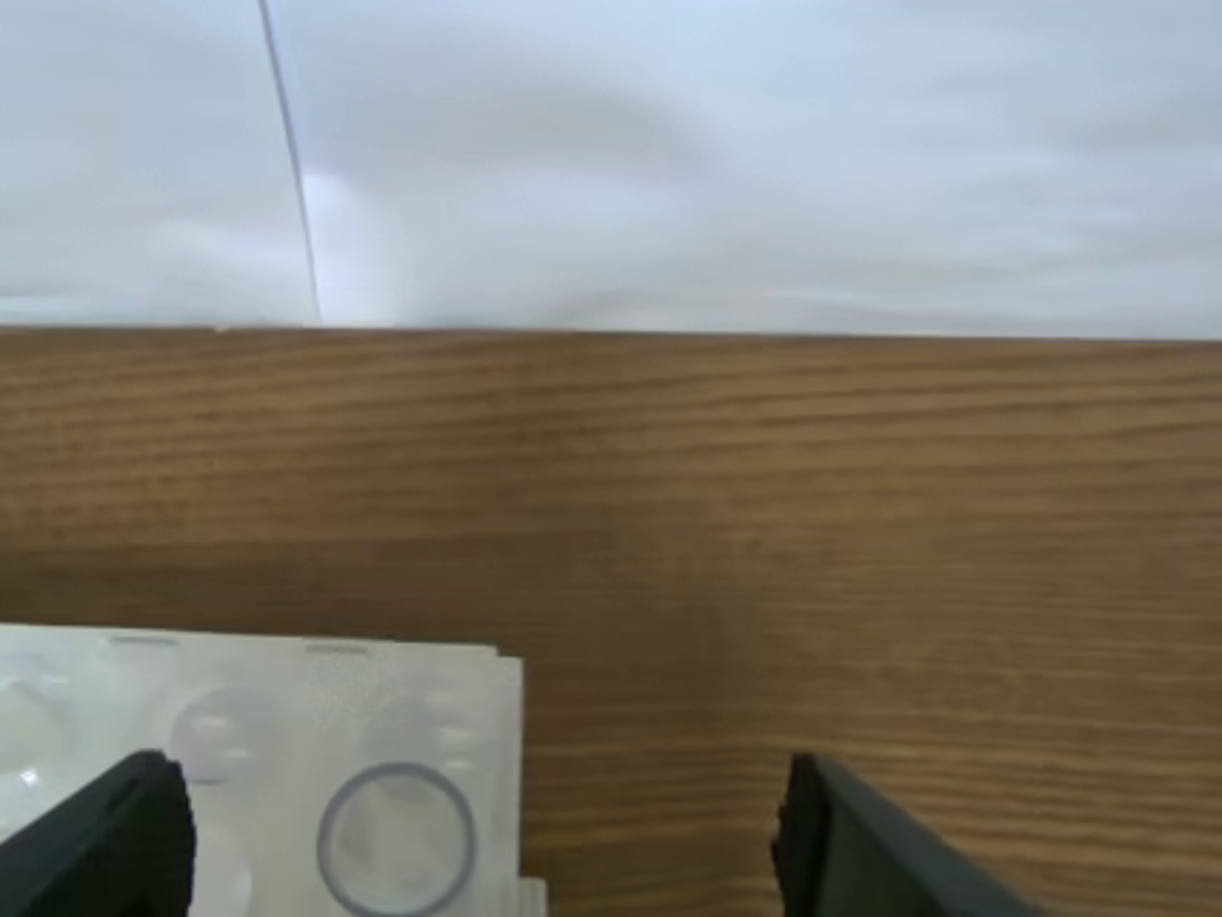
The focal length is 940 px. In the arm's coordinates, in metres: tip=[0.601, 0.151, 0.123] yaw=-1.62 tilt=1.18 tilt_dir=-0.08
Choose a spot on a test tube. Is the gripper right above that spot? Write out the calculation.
Test tube: pixel (395, 841)
Spot straight below the gripper: (488, 889)
Error right in the image ≈ -0.013 m
Error up in the image ≈ 0.006 m
Image right, in the arm's axes = (cos(yaw), sin(yaw)) = (cos(-1.62), sin(-1.62)) = (-0.049, -0.999)
Image up, in the arm's axes = (-sin(yaw), cos(yaw)) = (0.999, -0.049)
Move = error right × image right + error up × image up = -0.013 × (-0.049, -0.999) + 0.006 × (0.999, -0.049) = (0.007, 0.013) m
New position = tip + move = (0.601, 0.151) + (0.007, 0.013) = (0.608, 0.164) m
Length of the move = √(0.007² + 0.013²) = 0.015 m
Lined up (within 0.02 m)? 0.015 < 0.02, so yes
